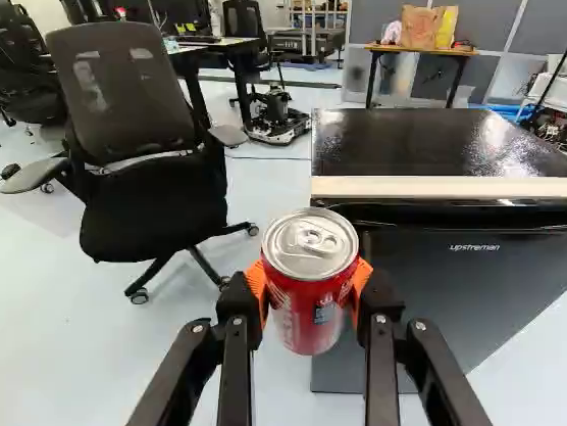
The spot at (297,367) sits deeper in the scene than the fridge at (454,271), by five hundred twenty-two millimetres.
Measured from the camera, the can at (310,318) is one hundred fifty-one millimetres away.
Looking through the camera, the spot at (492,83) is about two thousand five hundred twenty-two millimetres away.
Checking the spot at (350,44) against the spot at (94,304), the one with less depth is the spot at (94,304).
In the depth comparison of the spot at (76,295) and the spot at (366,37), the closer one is the spot at (76,295).
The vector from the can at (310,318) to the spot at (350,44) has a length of three thousand seven hundred seventy-five millimetres.
